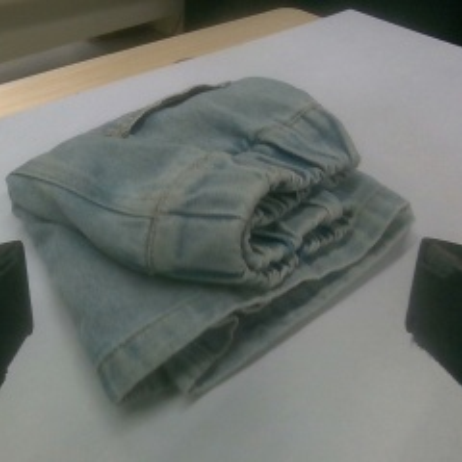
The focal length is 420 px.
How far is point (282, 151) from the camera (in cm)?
22.3
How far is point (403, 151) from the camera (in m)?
0.32
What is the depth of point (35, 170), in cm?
22.9
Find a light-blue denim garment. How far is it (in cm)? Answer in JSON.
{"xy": [208, 220], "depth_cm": 17.4}
